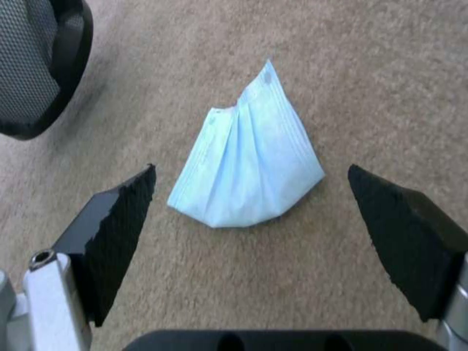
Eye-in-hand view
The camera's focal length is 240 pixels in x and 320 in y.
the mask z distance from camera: 17.8 cm
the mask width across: 11.0 cm
